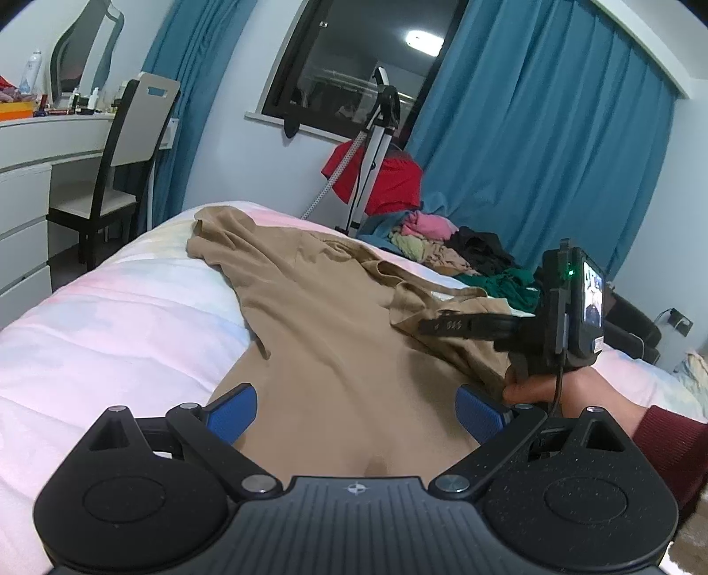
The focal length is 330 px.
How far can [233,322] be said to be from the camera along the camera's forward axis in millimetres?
304

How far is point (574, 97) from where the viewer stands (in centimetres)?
122.2

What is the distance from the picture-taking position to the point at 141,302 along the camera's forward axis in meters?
0.264

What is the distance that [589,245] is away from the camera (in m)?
1.635

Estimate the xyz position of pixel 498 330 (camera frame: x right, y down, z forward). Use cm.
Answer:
(11.5, 1.9, 24.5)

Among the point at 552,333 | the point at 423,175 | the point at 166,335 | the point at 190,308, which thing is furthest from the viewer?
the point at 423,175

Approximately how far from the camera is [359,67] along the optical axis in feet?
4.702

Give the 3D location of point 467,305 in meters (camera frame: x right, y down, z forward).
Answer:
(0.179, -0.002, 0.503)

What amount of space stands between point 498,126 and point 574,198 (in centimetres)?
62.8

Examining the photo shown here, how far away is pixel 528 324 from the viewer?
22.8cm

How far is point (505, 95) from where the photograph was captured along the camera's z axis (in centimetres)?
127.3

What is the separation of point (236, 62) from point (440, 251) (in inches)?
55.87

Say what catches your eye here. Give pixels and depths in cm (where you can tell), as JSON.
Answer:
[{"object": "bed", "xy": [110, 326], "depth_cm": 22.1}, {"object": "blue curtains", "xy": [552, 154], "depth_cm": 141.0}, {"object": "white dresser", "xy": [25, 186]}, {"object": "dark red sleeve", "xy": [673, 452]}, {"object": "tripod stand", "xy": [375, 145], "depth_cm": 100.9}, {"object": "chair", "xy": [128, 145], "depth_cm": 85.0}]

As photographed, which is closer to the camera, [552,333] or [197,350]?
[552,333]

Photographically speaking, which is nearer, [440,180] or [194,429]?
[194,429]

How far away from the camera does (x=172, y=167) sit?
56.81 inches

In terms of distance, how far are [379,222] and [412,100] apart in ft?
2.403

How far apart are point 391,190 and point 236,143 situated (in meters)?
0.875
